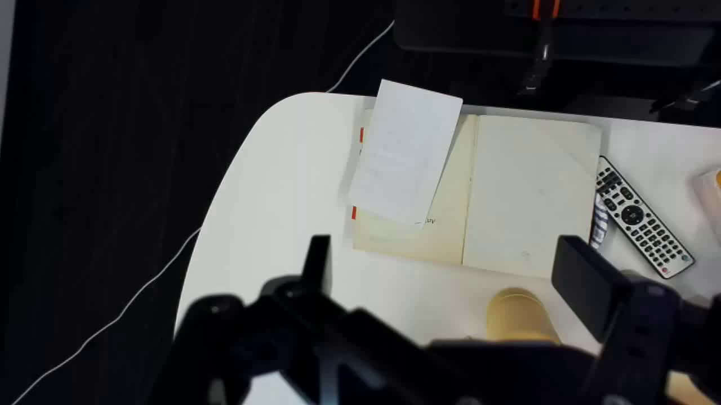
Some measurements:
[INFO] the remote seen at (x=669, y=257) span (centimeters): 17.9
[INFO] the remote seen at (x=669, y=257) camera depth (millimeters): 600
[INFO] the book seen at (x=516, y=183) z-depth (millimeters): 632
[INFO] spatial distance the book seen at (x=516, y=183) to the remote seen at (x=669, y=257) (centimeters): 23.8
